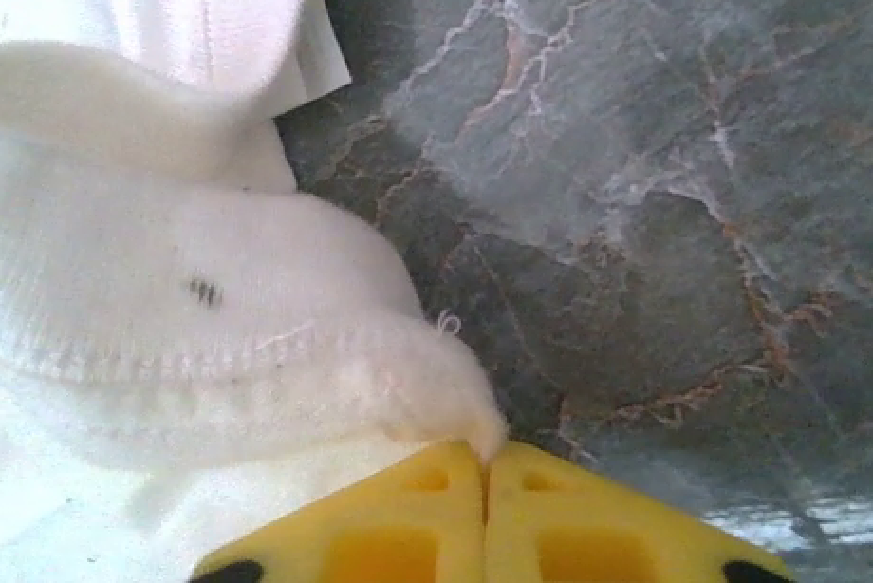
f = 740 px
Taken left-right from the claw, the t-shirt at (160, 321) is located 1.5 in left.
